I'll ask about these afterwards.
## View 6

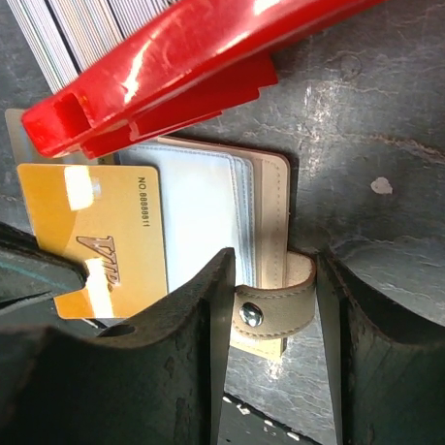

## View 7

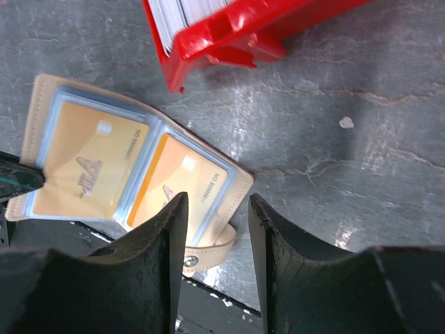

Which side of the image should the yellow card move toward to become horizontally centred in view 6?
right
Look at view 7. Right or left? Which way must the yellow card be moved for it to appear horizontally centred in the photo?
right
